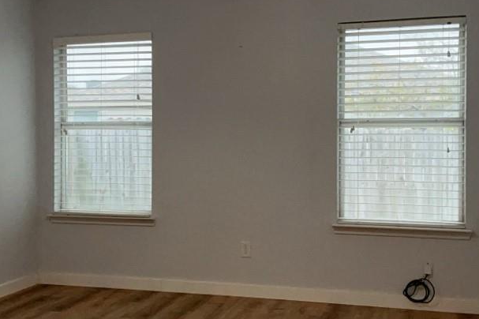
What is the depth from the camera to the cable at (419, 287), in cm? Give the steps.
Edges: (402, 291), (435, 291)
Real size across the view ≈ 23.2 cm
Apparent size = 435 - 402 = 33 px
Focal length ≈ 630 px
Depth = focal length × real size / apparent size = 630 × 23.2 / 33 = 442.9 cm
